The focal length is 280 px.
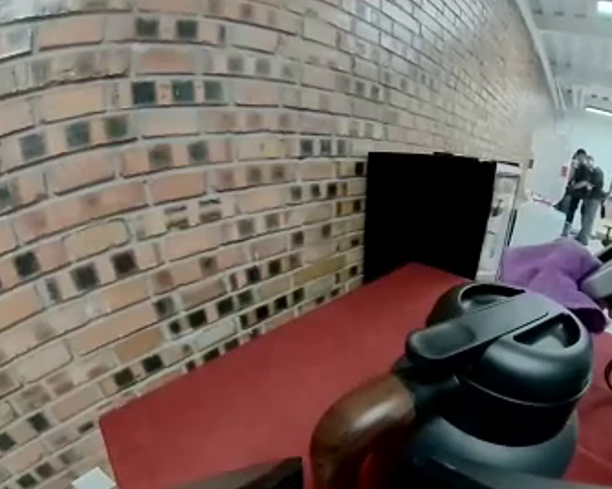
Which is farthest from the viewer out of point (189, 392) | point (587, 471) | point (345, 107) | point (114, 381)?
point (345, 107)

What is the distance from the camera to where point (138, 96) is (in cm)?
47.6

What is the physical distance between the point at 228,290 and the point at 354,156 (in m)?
0.55

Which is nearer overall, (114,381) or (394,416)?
(394,416)

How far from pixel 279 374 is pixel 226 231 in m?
0.38

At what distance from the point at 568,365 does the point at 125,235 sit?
2.094 ft

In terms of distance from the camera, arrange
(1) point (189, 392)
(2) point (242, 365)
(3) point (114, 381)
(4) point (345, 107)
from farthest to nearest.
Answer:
(4) point (345, 107) → (3) point (114, 381) → (2) point (242, 365) → (1) point (189, 392)

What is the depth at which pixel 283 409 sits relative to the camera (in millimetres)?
310

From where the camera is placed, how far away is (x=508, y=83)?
5.798 feet

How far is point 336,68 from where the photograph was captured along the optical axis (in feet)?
2.45

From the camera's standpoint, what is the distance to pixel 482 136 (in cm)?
160.4

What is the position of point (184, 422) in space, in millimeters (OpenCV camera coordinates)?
(-165, 215, 298)

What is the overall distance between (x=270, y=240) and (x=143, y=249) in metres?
0.31

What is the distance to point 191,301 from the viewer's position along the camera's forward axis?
62.4 centimetres

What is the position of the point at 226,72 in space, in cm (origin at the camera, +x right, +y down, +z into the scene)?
(-17.3, -36.7, 57.0)

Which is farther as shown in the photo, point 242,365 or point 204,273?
point 204,273

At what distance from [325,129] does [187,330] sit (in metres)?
0.63

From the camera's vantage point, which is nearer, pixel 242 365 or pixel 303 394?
pixel 303 394

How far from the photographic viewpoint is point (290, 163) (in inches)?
28.78

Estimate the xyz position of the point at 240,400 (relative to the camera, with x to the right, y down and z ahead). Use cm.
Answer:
(-9.4, 20.2, 33.1)

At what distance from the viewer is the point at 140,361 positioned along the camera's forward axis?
1.823 ft

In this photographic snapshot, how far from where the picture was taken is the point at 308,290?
0.87 m

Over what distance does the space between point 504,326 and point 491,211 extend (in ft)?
2.19
